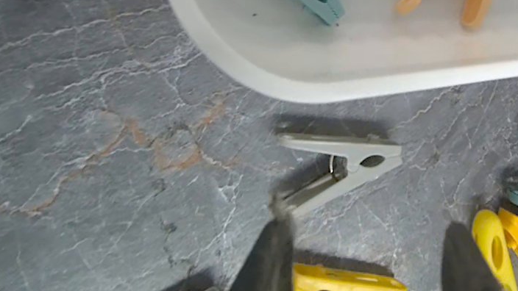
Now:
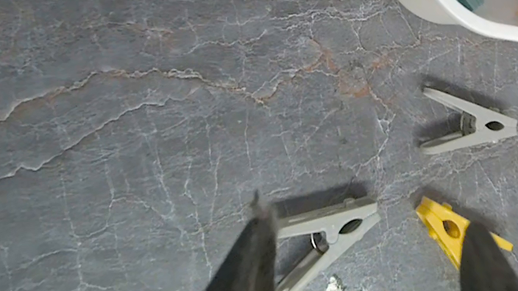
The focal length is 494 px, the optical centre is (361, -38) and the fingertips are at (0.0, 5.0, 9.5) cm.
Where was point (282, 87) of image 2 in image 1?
[68, 185]
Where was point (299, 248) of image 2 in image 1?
out of view
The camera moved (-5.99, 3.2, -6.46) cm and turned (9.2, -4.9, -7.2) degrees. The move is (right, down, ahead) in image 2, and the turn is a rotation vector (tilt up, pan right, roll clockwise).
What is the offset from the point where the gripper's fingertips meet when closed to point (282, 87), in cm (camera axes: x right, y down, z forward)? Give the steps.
Match in image 1: (68, 185)
Lens distortion: small
Corrected for the turn = (68, 185) rotated by (-9.2, 4.9, 7.2) degrees = (70, 235)
Parallax in x = 70 - 282 = -212 px
Pixels from centre = 70 - 361 = -291 px
Depth = (focal length * move right - pixels from centre * move ahead) / parallax = (494 * (-5.99) - (-291) * (-6.46)) / (-212) = (-2959.06 - 1879.86) / (-212) = -4838.92 / (-212) = 22.8 cm
Right of the camera ≈ -3.7 cm
Down from the camera ≈ 5.4 cm
From the fingertips = (right, down, depth) - fingertips = (-3.7, 5.4, 22.8) - (0.0, 5.0, 9.5) = (-3.7, 0.4, 13.3) cm
Would closing now pinch that exact spot? no
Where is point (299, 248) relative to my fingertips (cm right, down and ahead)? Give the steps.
Match in image 1: out of view, so can't triangulate
Depth ≈ 22.2 cm
Right of the camera ≈ -2.8 cm
Down from the camera ≈ 12.0 cm
From the fingertips = (right, down, depth) - fingertips = (-2.8, 12.0, 22.2) - (0.0, 5.0, 9.5) = (-2.8, 7.0, 12.7) cm
Would closing now pinch that exact spot? no
